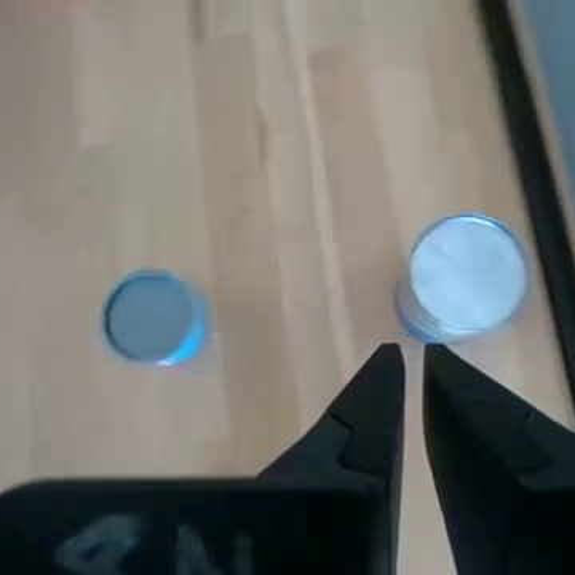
Can I get the width of the blue-labelled can near <157, 309>?
1) 4.8 centimeters
2) 7.1 centimeters
2) 7.1 centimeters
Which of the blue-labelled can near <157, 309> and the small grey-lidded can near <462, 288> is at the greater distance from the camera?
1) the blue-labelled can
2) the small grey-lidded can
1) the blue-labelled can
